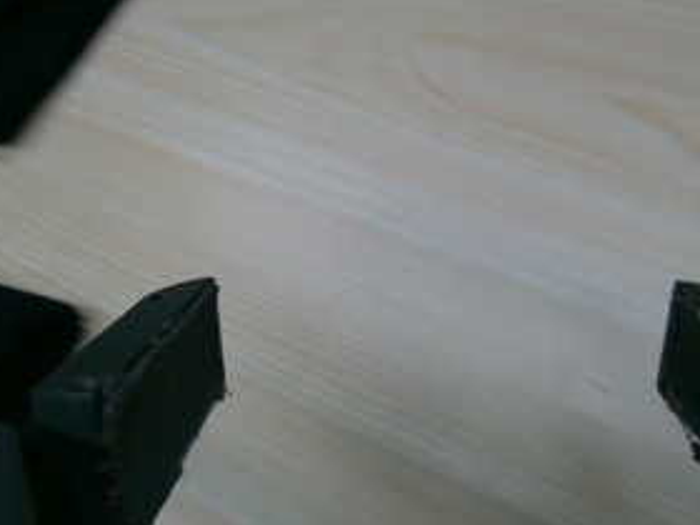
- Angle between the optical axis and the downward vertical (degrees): 30
